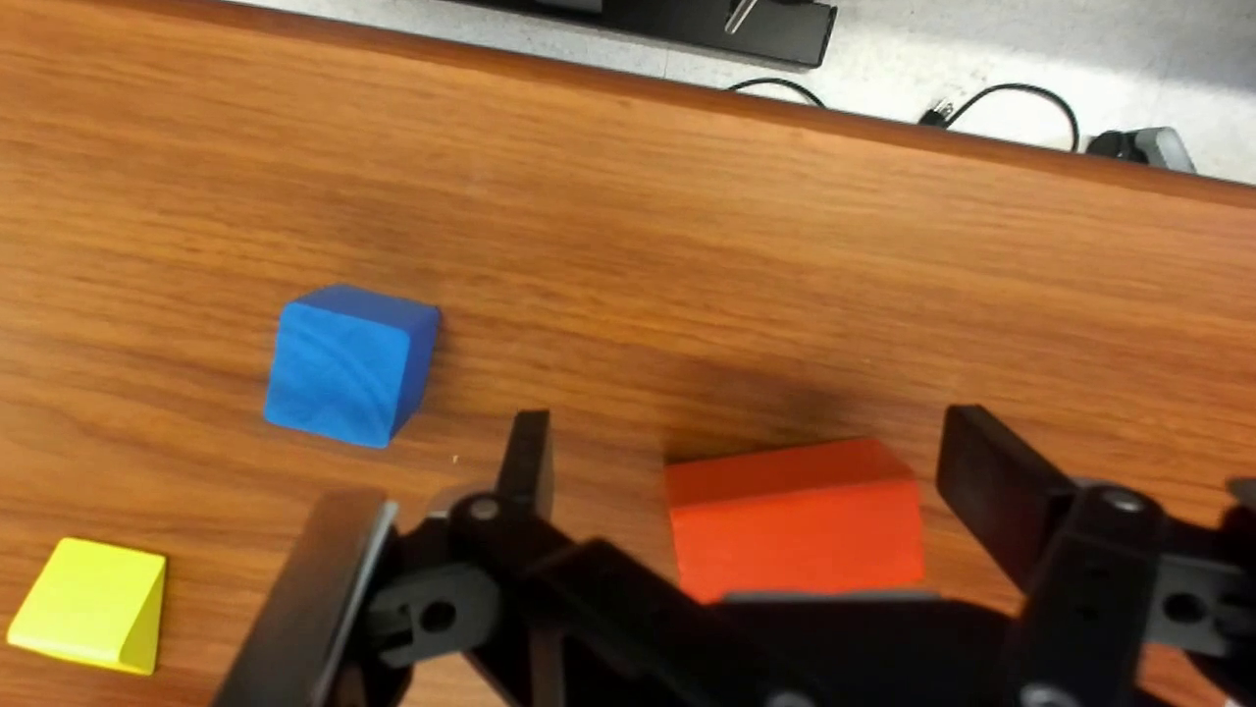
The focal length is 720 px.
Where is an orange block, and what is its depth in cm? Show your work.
Location: (796, 518)
Edge pixels: (673, 536), (918, 508)
Size in the image = √((918 - 673)² + (536 - 508)²) = 247 px
Real size ≈ 5.2 cm
Distance = focal length × real size / size in the image = 720 × 5.2 / 247 = 15.2 cm
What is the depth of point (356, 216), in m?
0.186
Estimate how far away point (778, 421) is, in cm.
19.7
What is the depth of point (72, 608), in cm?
19.5
